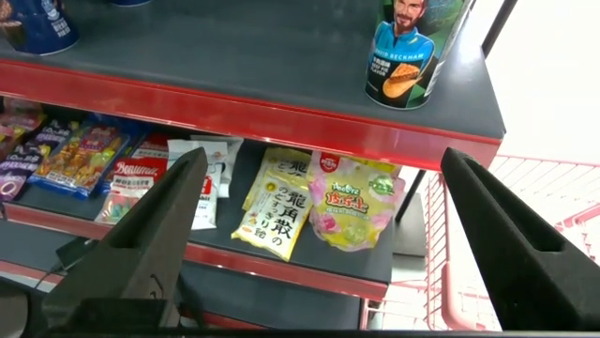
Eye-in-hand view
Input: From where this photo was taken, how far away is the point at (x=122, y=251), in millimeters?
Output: 75 mm
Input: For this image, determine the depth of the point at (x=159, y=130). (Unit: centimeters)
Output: 85 cm
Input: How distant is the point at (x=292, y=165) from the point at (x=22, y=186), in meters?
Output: 0.64 m
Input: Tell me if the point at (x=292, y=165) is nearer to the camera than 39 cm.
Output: no
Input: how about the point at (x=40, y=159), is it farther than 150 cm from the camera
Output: no
